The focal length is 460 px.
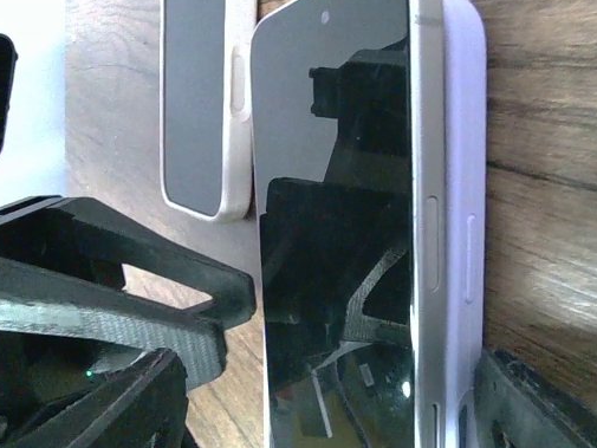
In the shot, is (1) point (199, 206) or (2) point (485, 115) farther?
(1) point (199, 206)

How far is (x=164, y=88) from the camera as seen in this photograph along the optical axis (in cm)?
21.8

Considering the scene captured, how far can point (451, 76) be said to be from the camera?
0.081 meters

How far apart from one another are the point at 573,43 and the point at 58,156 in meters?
0.635

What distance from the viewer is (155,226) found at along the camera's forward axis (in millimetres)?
284

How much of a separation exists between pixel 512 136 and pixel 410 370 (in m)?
0.050

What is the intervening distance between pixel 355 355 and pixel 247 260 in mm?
91

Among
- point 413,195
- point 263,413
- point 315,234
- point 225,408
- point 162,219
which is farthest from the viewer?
point 162,219

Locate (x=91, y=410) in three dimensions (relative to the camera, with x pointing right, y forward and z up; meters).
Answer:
(-0.030, 0.069, -0.027)

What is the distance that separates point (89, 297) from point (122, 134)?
0.783 feet

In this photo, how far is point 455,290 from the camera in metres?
0.086

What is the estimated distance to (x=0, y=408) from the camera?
12.9 centimetres

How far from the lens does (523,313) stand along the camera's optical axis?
0.296ft

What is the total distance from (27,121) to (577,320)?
2.090ft

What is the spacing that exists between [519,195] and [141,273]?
26.6 cm

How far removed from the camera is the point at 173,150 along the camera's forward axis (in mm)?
213

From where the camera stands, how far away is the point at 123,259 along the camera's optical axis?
0.161m

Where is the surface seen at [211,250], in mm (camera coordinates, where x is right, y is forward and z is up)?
(-40, 216, -12)

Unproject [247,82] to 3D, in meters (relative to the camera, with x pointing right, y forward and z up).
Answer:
(-0.018, 0.166, 0.051)

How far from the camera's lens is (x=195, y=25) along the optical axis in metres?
0.185

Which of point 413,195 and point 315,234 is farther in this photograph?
point 315,234

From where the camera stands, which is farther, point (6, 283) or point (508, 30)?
point (6, 283)

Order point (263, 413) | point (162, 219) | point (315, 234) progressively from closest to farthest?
point (315, 234) < point (263, 413) < point (162, 219)
